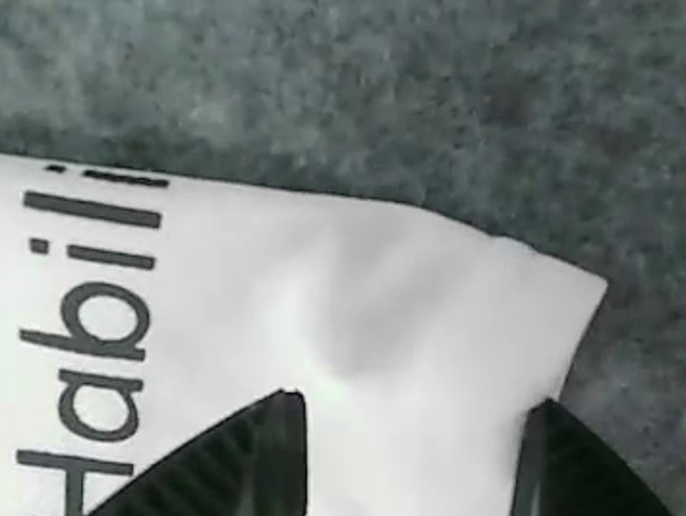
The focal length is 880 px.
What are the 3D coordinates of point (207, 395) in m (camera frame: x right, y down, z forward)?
(-0.022, 0.023, 0.143)

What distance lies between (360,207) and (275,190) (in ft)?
0.043

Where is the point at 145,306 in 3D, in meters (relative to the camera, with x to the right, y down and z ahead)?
(-0.031, 0.008, 0.138)

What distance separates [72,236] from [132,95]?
23 millimetres

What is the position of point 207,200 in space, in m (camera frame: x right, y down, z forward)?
(-0.021, -0.009, 0.133)

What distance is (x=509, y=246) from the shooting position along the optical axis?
0.446 feet

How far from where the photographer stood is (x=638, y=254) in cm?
13.6

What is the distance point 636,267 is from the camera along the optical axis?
0.137 metres

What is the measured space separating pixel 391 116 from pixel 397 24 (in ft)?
0.043

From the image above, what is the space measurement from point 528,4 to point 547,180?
2.6 centimetres

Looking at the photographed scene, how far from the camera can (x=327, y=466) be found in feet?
0.481

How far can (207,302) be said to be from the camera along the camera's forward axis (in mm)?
138

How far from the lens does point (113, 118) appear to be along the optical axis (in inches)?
5.19

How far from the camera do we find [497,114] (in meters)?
0.129

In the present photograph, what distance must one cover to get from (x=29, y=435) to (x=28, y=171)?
1.83 inches

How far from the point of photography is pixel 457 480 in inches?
5.78

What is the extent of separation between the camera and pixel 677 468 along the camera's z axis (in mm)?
151

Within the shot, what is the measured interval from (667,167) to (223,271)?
0.226 ft
